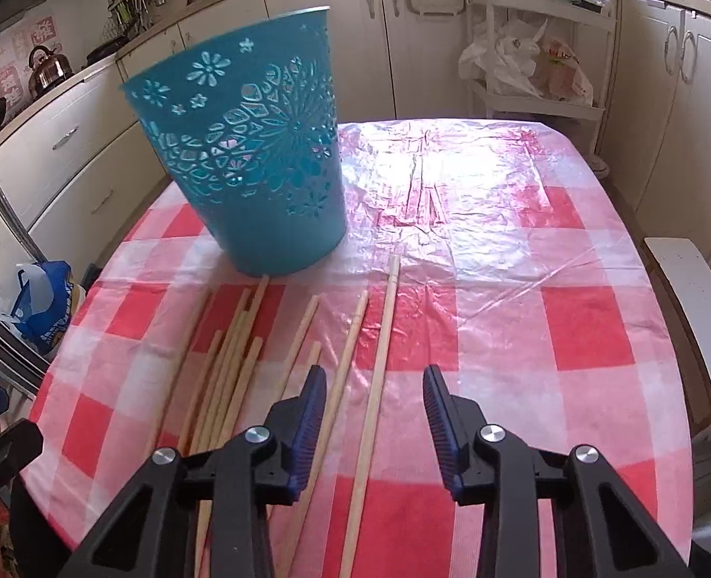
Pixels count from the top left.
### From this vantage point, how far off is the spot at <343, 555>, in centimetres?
The spot at <343, 555> is at a depth of 10.2 cm.

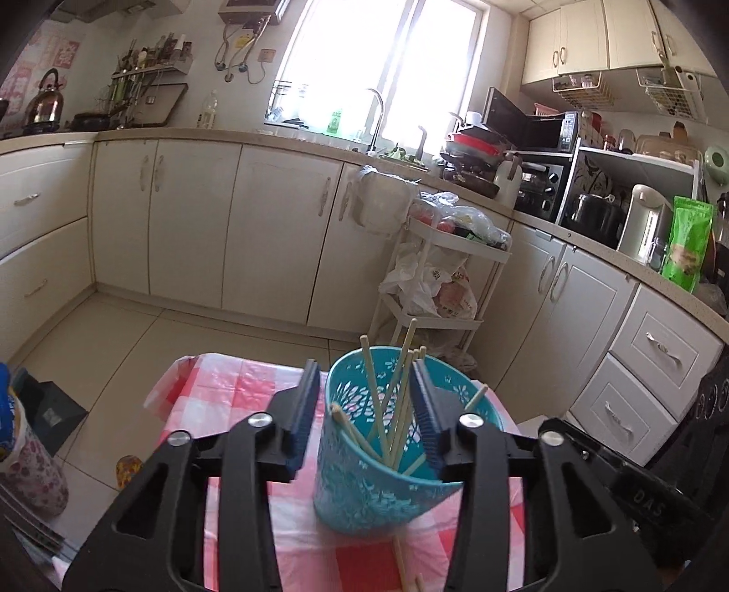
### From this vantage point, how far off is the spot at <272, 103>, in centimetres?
The spot at <272, 103> is at a depth of 121.9 cm.

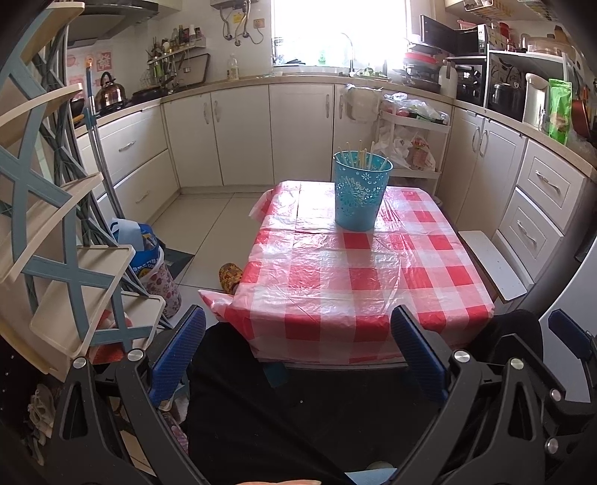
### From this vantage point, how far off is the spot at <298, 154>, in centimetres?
The spot at <298, 154> is at a depth of 135.1 cm.

